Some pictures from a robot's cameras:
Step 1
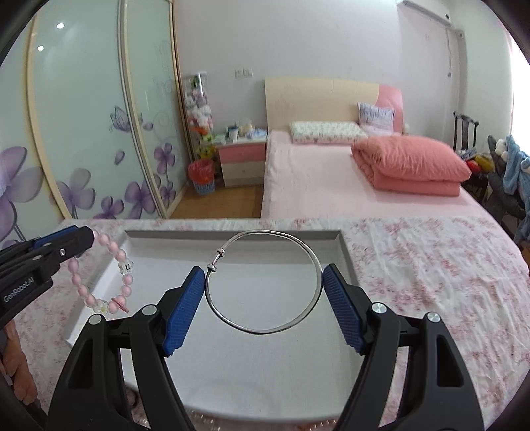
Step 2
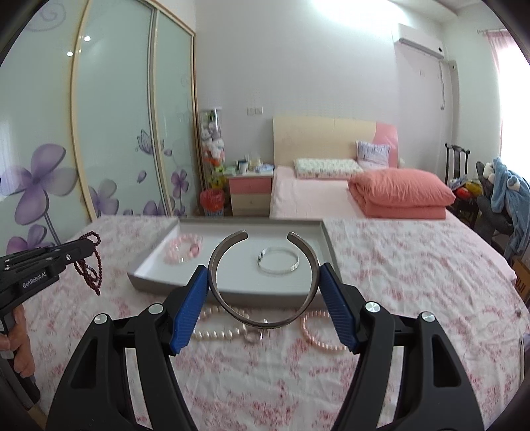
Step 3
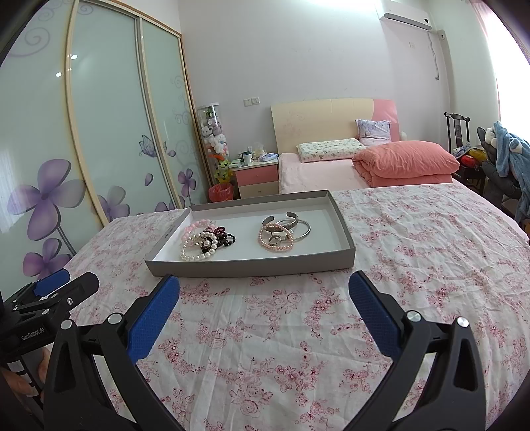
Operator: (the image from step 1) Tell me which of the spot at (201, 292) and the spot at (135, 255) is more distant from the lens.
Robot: The spot at (135, 255)
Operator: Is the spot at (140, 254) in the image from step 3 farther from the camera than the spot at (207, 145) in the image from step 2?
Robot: Nope
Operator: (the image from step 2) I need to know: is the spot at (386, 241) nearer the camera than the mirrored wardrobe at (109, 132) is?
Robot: Yep
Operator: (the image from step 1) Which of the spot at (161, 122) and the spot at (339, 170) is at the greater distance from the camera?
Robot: The spot at (161, 122)
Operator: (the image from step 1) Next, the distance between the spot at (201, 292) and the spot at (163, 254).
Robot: Around 7.9 inches
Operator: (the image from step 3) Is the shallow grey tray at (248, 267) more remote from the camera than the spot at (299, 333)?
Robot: Yep
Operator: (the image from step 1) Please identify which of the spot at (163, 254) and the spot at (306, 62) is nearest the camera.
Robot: The spot at (163, 254)
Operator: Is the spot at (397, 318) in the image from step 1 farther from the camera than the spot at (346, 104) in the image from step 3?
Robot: Nope
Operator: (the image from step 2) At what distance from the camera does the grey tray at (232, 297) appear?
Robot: Around 9.7 inches
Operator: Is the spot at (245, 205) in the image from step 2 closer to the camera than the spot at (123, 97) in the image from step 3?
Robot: Nope
